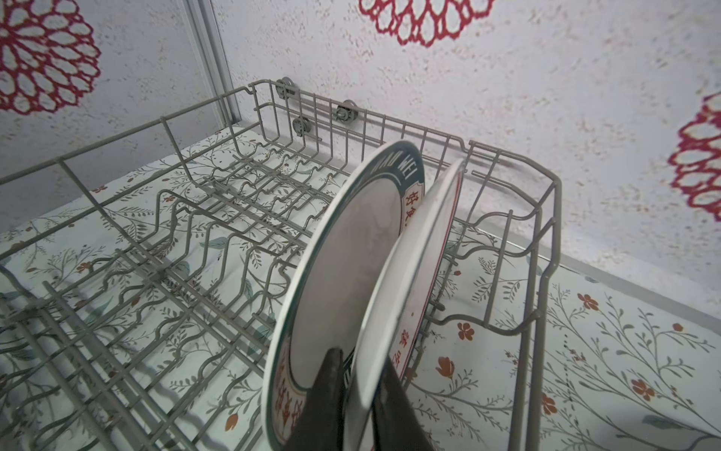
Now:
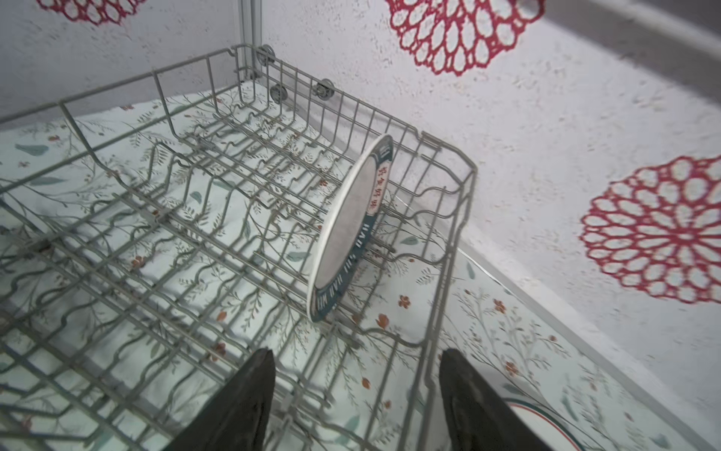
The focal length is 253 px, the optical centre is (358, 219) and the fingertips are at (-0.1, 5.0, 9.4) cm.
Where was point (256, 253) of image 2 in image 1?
[255, 316]
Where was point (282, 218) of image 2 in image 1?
[291, 266]
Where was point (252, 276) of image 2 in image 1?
[247, 347]
